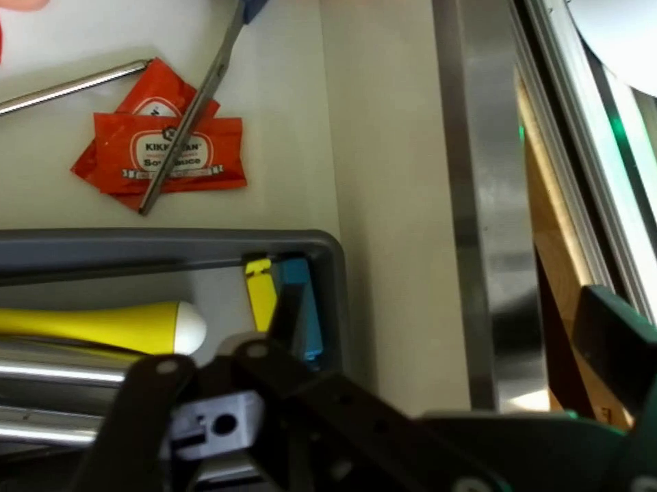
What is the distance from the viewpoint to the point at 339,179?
29.1 cm

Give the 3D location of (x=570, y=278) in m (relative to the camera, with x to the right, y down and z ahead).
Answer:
(0.149, 0.020, 0.305)

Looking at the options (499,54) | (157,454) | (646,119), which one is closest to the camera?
(157,454)

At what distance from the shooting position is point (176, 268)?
0.263 m

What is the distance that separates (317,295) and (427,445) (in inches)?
7.29

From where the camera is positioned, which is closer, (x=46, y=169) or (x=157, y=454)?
(x=157, y=454)

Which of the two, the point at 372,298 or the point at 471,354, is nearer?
the point at 471,354

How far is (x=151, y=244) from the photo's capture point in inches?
9.08

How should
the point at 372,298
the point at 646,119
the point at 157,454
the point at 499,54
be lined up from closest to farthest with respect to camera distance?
the point at 157,454 → the point at 499,54 → the point at 372,298 → the point at 646,119

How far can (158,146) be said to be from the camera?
0.898ft

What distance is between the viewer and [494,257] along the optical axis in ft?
0.499

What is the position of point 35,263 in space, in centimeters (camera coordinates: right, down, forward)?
(-13.6, 0.8, 23.8)

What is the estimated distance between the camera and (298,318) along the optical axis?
5.35 inches

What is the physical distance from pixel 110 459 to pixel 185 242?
15.6 centimetres

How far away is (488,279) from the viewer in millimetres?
151

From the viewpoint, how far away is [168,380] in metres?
0.103

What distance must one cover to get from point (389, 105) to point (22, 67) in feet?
0.636

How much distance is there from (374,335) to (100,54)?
209mm

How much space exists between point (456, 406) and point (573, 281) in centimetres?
17.0

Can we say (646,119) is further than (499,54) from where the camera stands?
Yes

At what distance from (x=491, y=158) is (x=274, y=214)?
0.159 metres

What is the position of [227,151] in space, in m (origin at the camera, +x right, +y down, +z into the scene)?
(-0.056, -0.053, 0.283)

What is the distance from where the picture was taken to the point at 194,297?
265 millimetres
